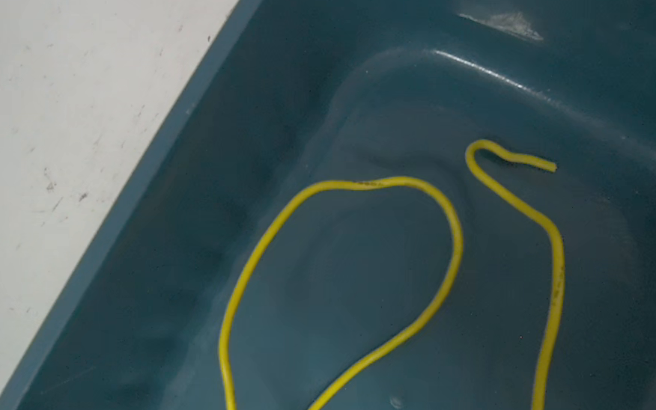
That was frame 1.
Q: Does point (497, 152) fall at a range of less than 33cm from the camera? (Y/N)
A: Y
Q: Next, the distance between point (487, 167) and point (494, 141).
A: 0.8cm
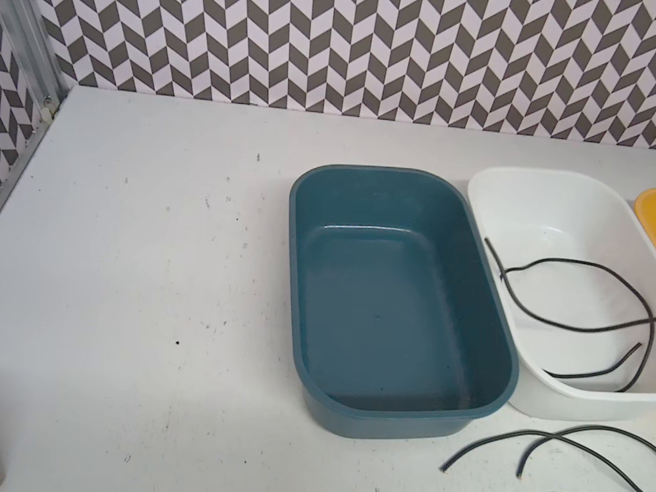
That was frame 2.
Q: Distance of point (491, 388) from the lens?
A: 32.7cm
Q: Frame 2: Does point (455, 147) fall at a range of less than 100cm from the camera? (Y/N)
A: Y
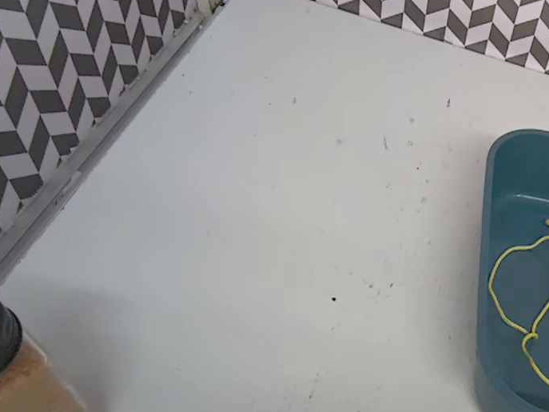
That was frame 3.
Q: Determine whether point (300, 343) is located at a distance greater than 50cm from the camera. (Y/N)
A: N
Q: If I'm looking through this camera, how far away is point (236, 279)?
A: 43.0cm
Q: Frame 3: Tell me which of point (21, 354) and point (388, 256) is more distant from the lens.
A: point (388, 256)
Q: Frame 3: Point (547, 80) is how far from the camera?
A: 59.9cm
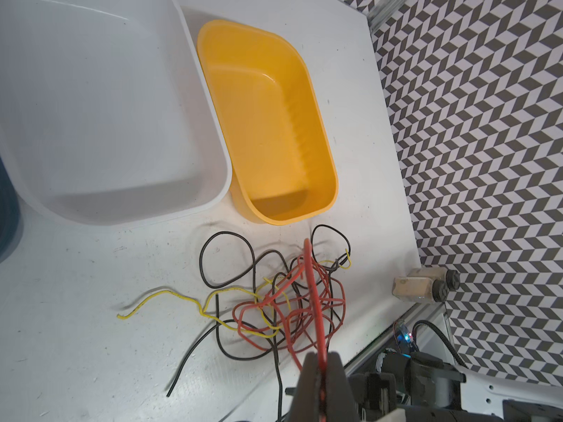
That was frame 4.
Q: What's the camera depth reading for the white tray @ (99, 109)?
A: 29.5cm
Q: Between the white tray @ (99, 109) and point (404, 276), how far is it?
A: 58.5cm
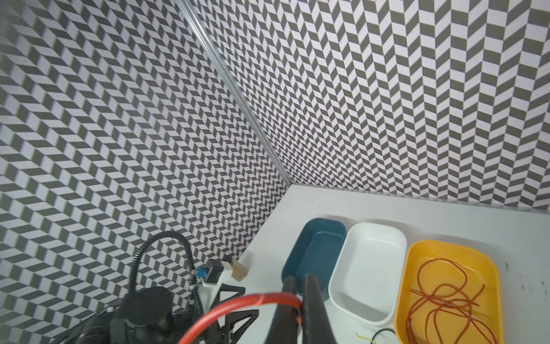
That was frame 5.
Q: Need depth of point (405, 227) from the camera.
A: 61.6cm
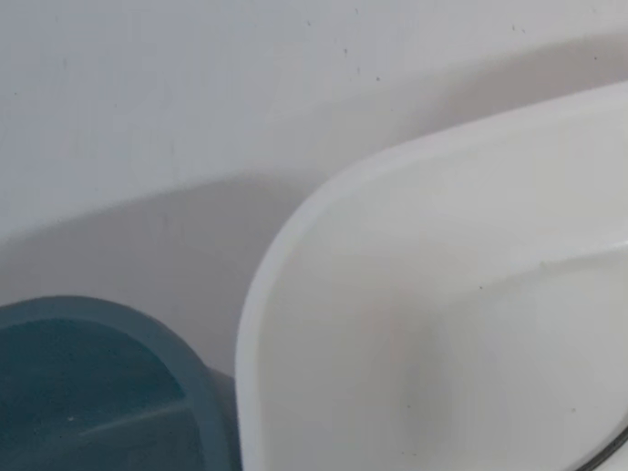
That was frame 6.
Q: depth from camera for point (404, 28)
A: 26.3cm
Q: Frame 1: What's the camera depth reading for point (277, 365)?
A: 17.1cm
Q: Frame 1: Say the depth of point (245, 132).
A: 14.9cm
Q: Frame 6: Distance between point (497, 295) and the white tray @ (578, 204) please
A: 4.0cm
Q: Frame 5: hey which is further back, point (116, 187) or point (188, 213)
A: point (188, 213)
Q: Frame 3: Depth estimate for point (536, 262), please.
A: 41.6cm
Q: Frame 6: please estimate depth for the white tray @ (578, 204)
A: 17.8cm
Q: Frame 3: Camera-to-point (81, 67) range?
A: 56.6cm
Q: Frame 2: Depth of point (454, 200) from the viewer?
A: 42.5cm
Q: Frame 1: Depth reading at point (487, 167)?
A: 17.4cm
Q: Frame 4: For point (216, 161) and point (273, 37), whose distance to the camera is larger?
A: point (273, 37)
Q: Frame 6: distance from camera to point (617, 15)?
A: 22.5cm
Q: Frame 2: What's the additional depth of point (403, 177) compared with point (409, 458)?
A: 13.5cm
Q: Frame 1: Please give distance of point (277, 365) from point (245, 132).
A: 7.5cm
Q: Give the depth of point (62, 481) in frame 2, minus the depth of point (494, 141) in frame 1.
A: 10.6cm
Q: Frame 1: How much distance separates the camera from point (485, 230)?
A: 17.0cm
